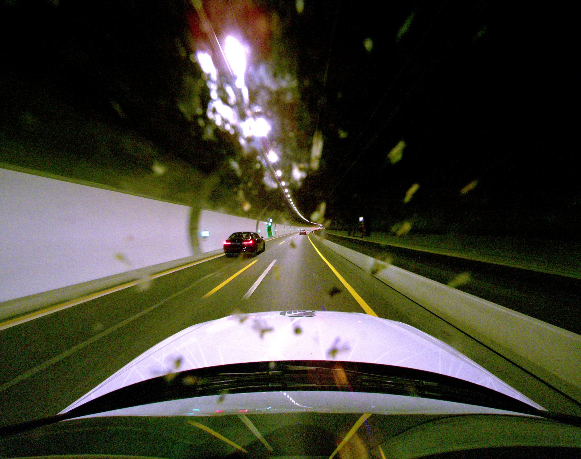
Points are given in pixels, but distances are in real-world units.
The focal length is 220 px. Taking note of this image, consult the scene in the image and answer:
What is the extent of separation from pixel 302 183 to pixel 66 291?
2823 centimetres

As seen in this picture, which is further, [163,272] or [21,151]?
[163,272]

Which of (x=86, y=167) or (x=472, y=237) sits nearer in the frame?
(x=86, y=167)

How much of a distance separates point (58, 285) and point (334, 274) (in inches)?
313

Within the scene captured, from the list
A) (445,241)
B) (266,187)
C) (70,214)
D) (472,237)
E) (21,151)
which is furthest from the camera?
(266,187)

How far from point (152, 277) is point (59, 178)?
367 centimetres

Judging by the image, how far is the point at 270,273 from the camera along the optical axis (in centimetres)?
757

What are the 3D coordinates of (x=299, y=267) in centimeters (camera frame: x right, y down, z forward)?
(19, 155, 877)

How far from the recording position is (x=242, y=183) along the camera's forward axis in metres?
18.7

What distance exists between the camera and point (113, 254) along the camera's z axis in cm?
801

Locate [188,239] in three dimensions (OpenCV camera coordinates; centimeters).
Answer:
(-659, 69, 1348)

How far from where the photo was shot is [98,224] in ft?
24.7

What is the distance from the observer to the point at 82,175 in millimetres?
6691

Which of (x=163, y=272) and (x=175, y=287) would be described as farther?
(x=163, y=272)

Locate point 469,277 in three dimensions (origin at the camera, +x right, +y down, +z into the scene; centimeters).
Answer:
(525, 147, 653)

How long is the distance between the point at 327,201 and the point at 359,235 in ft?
40.7

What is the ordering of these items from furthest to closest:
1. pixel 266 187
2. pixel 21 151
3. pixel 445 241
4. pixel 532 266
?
pixel 266 187, pixel 445 241, pixel 532 266, pixel 21 151

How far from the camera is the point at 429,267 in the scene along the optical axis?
8.17 metres

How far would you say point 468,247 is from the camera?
40.9 feet

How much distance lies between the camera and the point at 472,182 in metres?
11.7

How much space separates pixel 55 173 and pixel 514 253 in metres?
17.0

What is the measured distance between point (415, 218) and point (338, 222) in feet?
135

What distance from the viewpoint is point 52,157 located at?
226 inches
